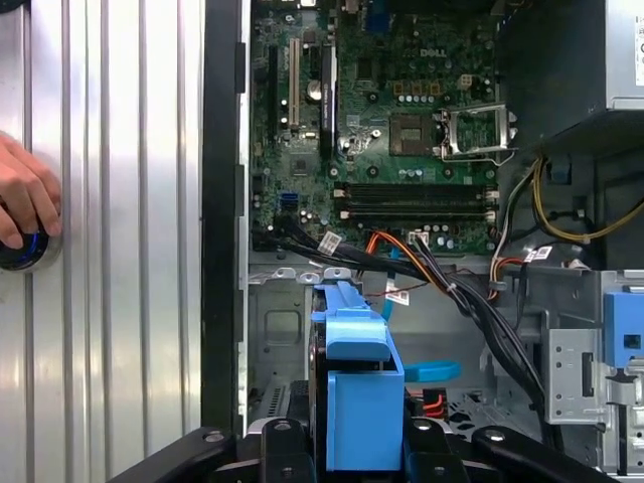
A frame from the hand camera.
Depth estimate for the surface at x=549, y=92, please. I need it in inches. 12.7 inches.
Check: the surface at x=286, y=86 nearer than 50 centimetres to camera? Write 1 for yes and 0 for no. 1
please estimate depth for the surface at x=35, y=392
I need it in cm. 40.6 centimetres.
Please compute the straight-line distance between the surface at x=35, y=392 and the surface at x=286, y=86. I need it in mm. 403 millimetres.
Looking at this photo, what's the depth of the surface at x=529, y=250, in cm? 40.4 centimetres.
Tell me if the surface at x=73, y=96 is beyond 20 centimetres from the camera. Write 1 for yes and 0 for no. 1
